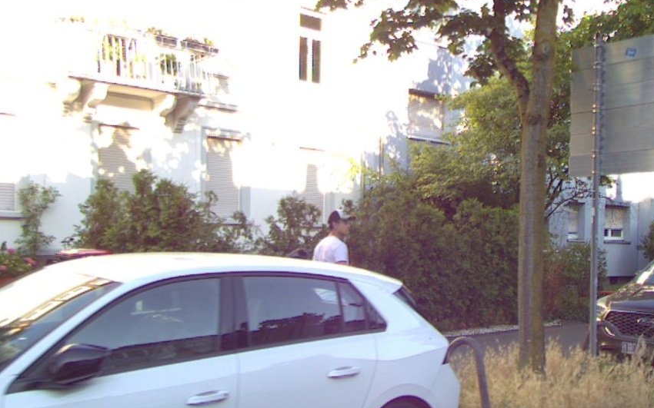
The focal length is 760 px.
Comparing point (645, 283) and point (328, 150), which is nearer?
point (645, 283)

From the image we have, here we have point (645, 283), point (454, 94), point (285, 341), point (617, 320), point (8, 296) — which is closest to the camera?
point (8, 296)

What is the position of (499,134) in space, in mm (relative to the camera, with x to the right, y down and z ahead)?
(3806, -1480, 16991)

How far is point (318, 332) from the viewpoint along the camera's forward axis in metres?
4.11

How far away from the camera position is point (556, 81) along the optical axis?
673 cm

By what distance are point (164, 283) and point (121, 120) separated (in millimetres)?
13510

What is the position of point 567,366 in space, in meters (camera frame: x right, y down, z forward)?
(2.18, 1.42, 6.88)

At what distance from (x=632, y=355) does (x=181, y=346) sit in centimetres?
456

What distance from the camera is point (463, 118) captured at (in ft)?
62.9

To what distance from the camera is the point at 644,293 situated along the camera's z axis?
7.81m

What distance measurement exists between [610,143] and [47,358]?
5240 millimetres

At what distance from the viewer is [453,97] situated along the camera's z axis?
19751mm

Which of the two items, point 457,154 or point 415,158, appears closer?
point 415,158

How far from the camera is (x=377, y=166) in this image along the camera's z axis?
2114 centimetres

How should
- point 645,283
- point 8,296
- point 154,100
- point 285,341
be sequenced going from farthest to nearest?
point 154,100 → point 645,283 → point 285,341 → point 8,296

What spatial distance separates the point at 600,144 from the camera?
7.23 metres

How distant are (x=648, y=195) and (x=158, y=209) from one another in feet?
78.4

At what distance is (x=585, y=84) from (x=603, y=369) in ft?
8.60

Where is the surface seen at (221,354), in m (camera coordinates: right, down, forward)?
(-0.74, 1.02, 5.32)

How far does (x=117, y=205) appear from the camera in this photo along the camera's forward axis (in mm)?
13136

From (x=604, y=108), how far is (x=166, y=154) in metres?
11.7

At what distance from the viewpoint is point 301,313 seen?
4.81 meters

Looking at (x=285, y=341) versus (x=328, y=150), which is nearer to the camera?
(x=285, y=341)
